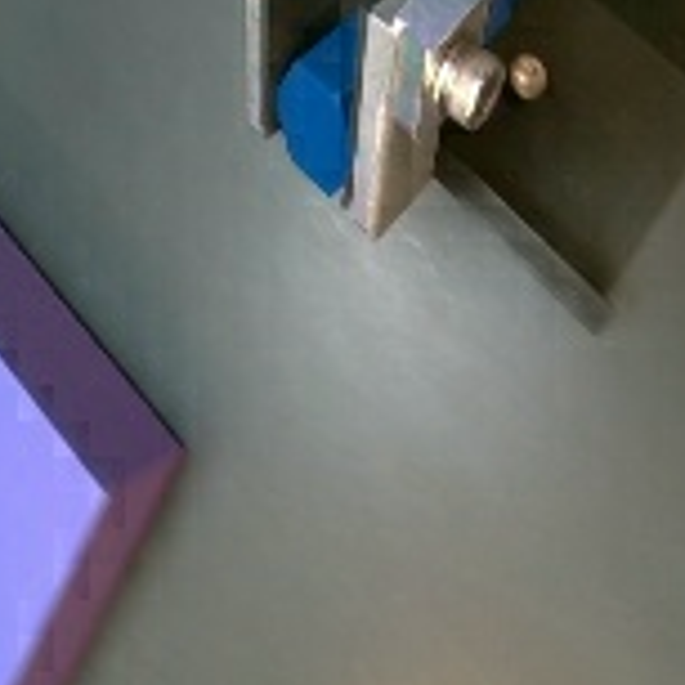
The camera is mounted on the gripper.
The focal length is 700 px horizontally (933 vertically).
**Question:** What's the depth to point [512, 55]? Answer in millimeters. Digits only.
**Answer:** 217

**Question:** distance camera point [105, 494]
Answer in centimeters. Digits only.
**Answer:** 21.8

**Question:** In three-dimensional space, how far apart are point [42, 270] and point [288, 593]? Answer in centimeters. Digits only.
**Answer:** 14.0

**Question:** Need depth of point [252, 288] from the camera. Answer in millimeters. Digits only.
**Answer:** 256

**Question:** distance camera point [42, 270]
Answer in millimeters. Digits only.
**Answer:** 281

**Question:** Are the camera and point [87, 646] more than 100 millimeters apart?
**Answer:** Yes.

